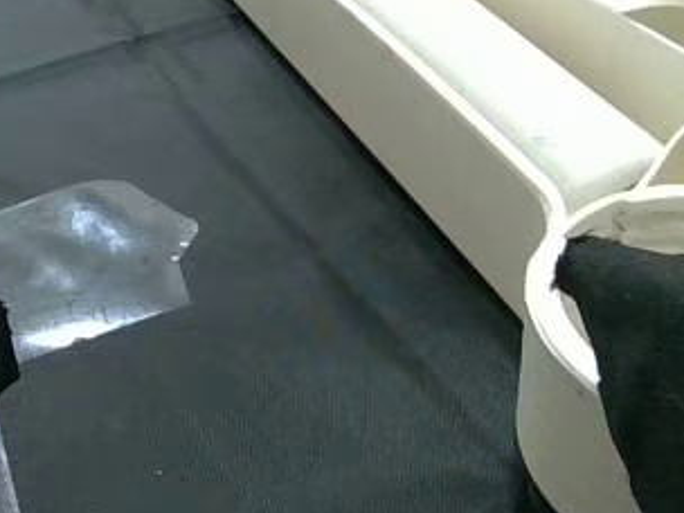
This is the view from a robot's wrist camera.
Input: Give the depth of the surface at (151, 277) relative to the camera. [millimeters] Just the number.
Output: 211
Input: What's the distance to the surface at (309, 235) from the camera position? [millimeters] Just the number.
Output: 220
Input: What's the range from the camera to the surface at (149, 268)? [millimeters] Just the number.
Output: 213
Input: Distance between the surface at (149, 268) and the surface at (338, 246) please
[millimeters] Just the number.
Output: 45
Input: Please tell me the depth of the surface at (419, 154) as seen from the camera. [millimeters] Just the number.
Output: 220
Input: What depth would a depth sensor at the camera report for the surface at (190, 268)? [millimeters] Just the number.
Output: 213
